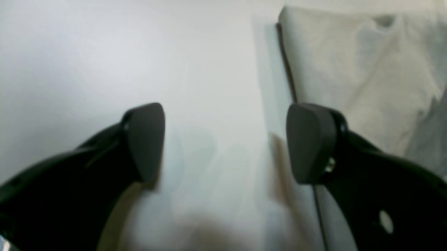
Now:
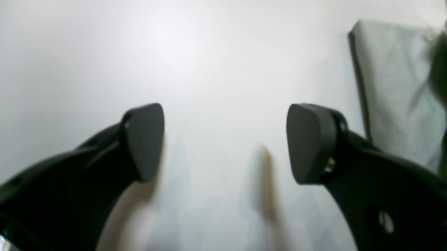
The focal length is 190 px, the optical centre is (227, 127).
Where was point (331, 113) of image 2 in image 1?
on the gripper
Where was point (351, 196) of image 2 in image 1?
on the gripper
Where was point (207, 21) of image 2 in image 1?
out of view
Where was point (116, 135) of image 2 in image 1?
on the gripper
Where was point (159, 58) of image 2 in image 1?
out of view
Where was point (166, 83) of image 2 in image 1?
out of view
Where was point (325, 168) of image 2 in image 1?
on the gripper
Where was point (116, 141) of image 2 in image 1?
on the gripper
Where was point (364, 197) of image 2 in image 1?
on the gripper
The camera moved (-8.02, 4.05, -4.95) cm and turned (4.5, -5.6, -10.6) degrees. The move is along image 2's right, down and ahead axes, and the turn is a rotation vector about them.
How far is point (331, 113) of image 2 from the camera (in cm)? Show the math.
In image 1: it moves with the camera, so can't triangulate
Estimated depth ≈ 7.0 cm
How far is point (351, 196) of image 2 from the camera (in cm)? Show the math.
In image 1: it moves with the camera, so can't triangulate
Estimated depth ≈ 6.6 cm
